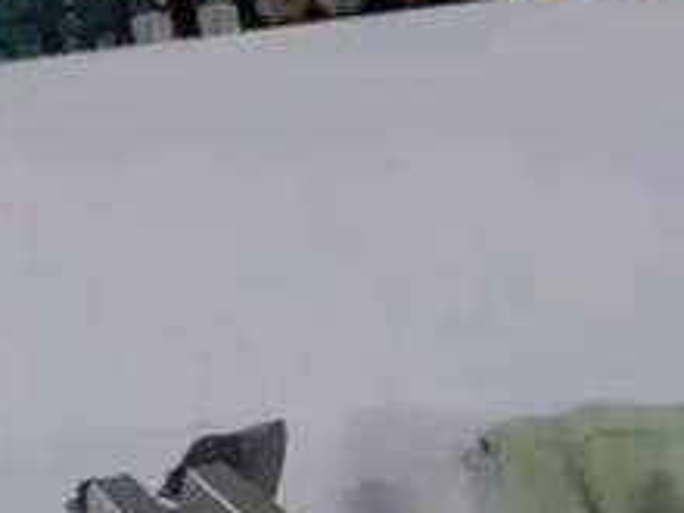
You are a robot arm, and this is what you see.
[INFO] desk (x, y): column 63, row 262
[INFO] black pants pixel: Not found.
[INFO] the spot at column 125, row 284 distance from lens (cm): 31.6
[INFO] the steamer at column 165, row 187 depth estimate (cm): Steamer not visible.
